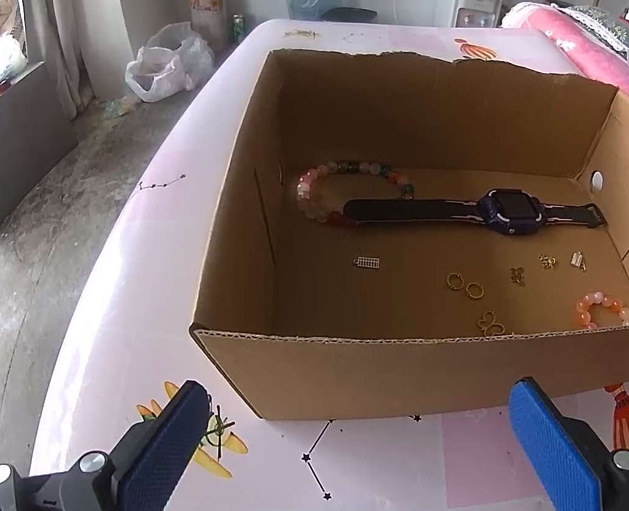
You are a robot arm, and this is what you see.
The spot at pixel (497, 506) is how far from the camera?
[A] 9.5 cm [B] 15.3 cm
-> B
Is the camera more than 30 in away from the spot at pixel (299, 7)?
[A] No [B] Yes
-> B
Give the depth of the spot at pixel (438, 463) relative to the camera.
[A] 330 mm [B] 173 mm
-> B
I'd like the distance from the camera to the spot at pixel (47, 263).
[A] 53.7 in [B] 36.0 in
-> B
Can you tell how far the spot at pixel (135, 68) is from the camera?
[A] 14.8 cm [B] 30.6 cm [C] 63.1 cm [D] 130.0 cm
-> D
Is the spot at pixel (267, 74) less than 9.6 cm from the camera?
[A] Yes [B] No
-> B
